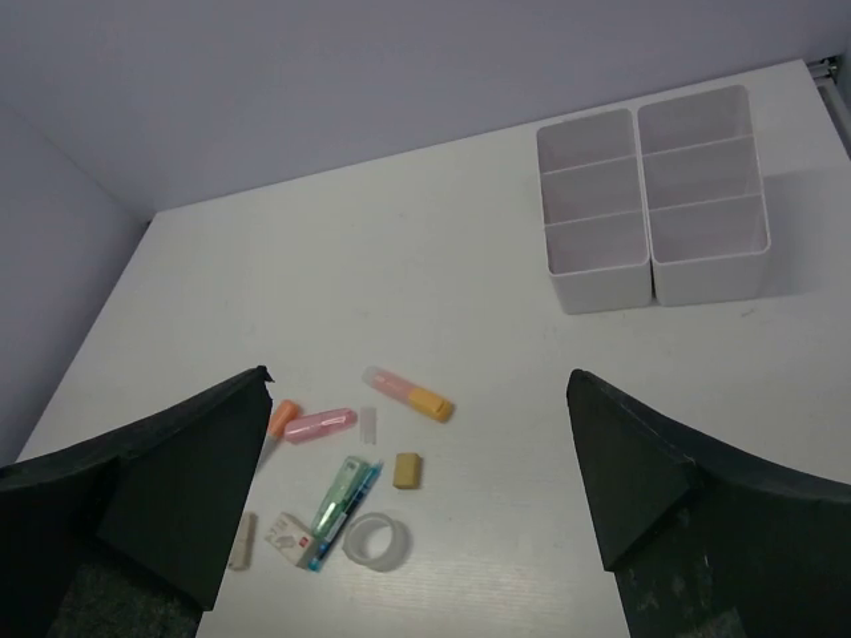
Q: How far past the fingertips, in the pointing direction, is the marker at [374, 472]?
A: 5.4 inches
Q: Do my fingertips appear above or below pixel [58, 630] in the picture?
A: above
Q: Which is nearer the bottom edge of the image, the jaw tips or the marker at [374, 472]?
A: the marker at [374, 472]
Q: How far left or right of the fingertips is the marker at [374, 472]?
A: left 2.3 inches
